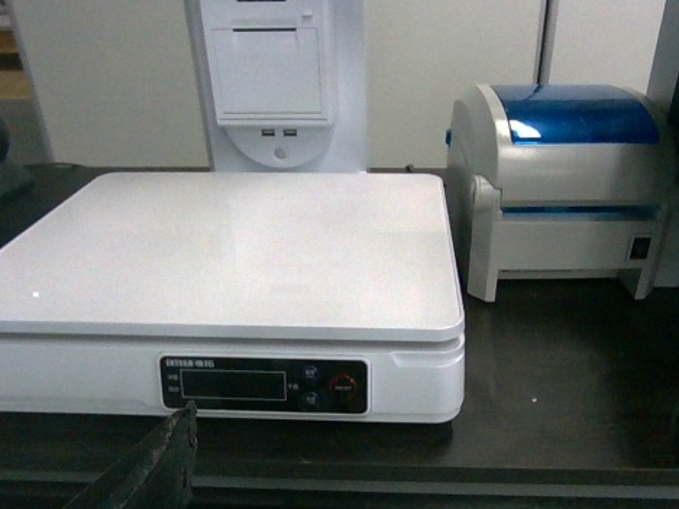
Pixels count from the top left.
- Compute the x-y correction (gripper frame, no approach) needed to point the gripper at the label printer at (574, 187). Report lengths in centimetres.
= right by 14.9, down by 9.6
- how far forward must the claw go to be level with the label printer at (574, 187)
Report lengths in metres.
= 0.395
